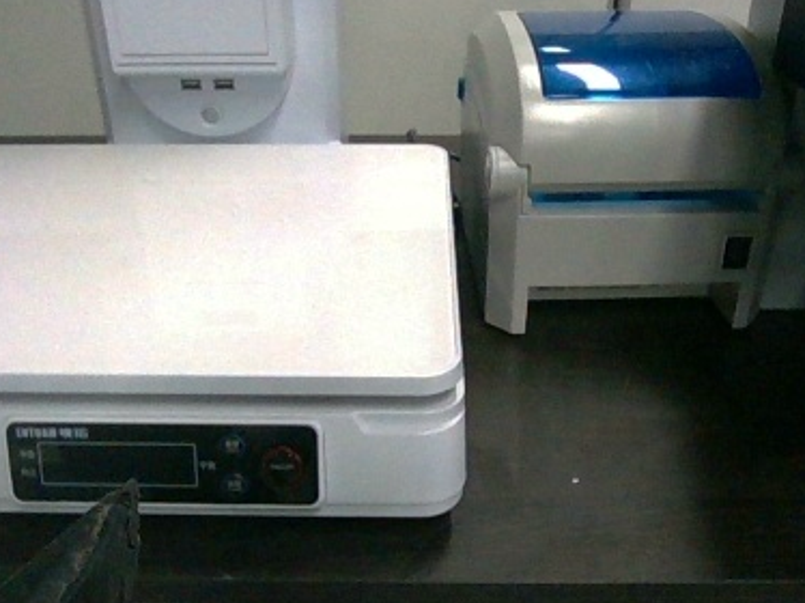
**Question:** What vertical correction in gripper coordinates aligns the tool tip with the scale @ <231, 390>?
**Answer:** The gripper should go 13.4 cm down.

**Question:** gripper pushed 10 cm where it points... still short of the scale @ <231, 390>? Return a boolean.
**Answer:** True

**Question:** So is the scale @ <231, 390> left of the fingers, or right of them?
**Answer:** I'm going with left.

